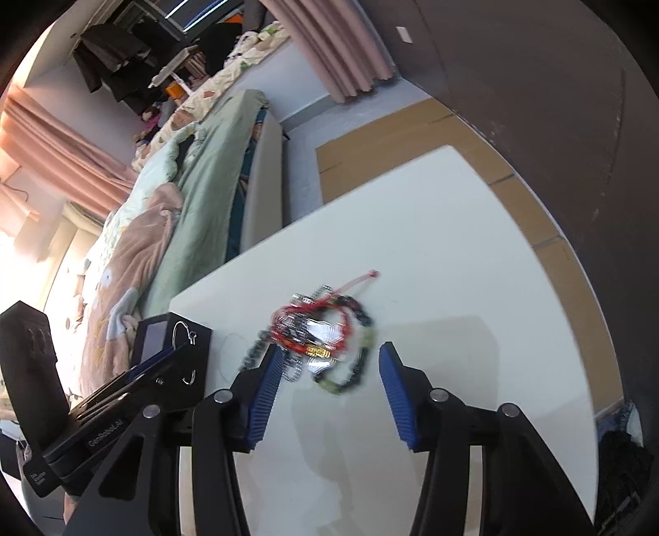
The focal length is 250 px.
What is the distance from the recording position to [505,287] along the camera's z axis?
0.131 metres

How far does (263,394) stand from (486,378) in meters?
0.121

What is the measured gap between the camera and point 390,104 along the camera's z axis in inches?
42.41

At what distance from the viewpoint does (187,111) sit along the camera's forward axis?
120.1cm

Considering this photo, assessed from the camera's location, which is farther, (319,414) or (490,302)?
(319,414)

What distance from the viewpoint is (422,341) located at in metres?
0.151

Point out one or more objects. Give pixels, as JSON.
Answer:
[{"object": "bangle", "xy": [183, 330]}]

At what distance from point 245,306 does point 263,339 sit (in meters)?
0.051

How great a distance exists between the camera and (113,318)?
1.191 ft

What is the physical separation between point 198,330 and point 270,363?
194 mm

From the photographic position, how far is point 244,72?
1077mm

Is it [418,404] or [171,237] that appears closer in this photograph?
[418,404]

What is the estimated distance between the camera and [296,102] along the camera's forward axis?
1330 mm

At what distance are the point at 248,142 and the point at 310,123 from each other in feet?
2.374

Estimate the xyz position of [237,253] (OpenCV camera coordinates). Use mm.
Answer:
(-231, -72, 606)

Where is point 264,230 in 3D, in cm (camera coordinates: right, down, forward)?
(-19.6, -15.9, 74.5)

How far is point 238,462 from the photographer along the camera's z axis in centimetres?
17.8

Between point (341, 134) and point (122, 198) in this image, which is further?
point (122, 198)
